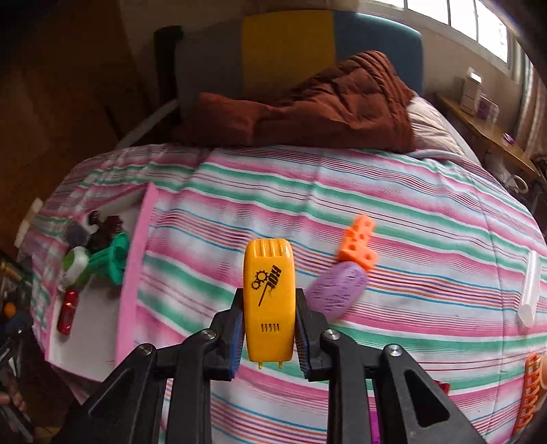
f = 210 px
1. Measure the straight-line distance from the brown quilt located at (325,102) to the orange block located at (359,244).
around 278 millimetres
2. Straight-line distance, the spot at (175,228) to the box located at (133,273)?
around 82 millimetres
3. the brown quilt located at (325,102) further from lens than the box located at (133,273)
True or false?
true
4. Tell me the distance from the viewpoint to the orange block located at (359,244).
around 208 millimetres
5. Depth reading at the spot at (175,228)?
around 258 millimetres
